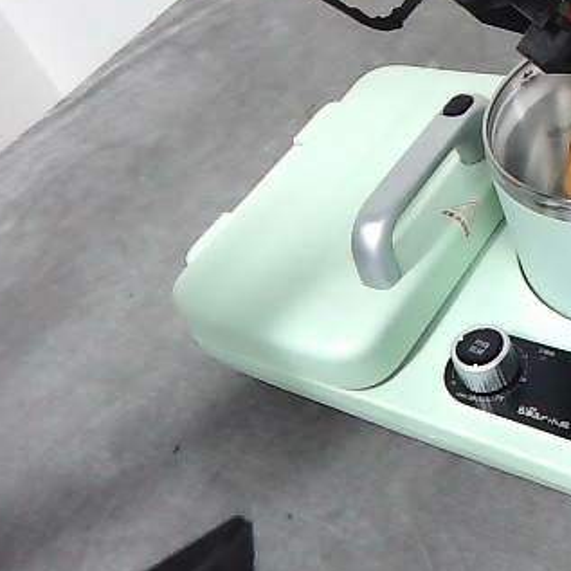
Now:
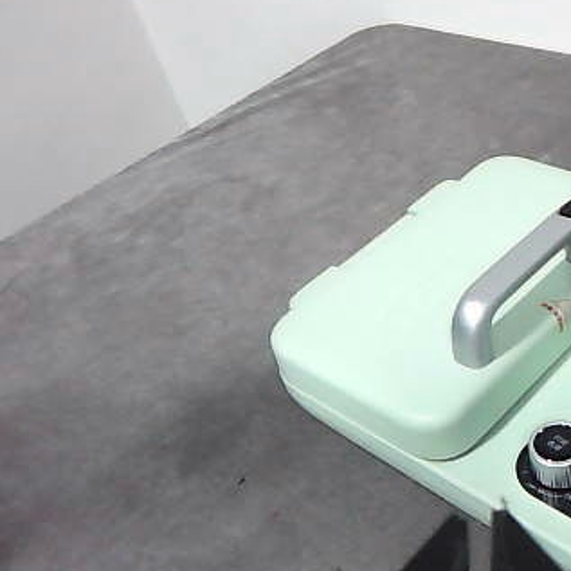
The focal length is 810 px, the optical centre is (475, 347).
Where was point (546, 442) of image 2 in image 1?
[468, 348]
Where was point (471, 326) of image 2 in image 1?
[371, 248]
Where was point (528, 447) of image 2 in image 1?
[452, 357]
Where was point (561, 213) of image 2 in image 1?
[444, 113]
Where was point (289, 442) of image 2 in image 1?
[218, 401]
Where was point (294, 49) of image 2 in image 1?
out of view
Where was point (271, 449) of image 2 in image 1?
[200, 411]
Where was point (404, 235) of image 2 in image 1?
[292, 166]
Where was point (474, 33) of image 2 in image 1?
out of view
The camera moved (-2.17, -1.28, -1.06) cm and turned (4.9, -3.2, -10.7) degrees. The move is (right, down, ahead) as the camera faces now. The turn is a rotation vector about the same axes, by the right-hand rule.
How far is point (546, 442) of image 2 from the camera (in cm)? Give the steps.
Same point in image 1: (468, 348)
Lens distortion: small
Without the rotation = (468, 348) rotated by (-4.9, 3.2, 10.7) degrees = (507, 420)
Disparity in x = 507 - 546 = -39 px
Pixels from centre = 507 - 475 = 32 px
Depth = (focal length * move right - pixels from centre * move ahead) / disparity = (810 * (-2.17) - 32 * (-1.06)) / (-39) = (-1757.7 - (-33.92)) / (-39) = -1723.78 / (-39) = 44.2 cm
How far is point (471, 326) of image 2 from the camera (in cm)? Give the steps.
Same point in image 1: (371, 248)
Lens distortion: small
Without the rotation = (371, 248) rotated by (-4.9, 3.2, 10.7) degrees = (431, 305)
Disparity in x = 431 - 471 = -40 px
Pixels from centre = 431 - 475 = -44 px
Depth = (focal length * move right - pixels from centre * move ahead) / disparity = (810 * (-2.17) - (-44) * (-1.06)) / (-40) = (-1757.7 - 46.64) / (-40) = -1804.34 / (-40) = 45.1 cm
